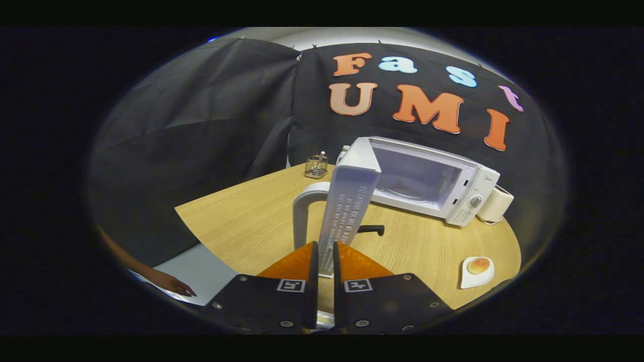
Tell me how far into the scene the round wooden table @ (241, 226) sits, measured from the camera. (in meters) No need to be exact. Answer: Roughly 0.33 meters from the viewpoint.
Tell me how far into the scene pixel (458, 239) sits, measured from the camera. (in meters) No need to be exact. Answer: Roughly 0.34 meters from the viewpoint.
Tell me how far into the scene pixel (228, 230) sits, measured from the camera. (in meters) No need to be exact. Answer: Roughly 0.31 meters from the viewpoint.
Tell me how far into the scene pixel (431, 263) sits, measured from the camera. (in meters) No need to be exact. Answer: Roughly 0.27 meters from the viewpoint.
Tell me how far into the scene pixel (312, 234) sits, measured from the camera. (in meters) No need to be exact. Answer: Roughly 0.35 meters from the viewpoint.
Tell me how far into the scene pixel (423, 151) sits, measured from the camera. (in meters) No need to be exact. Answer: Roughly 0.38 meters from the viewpoint.
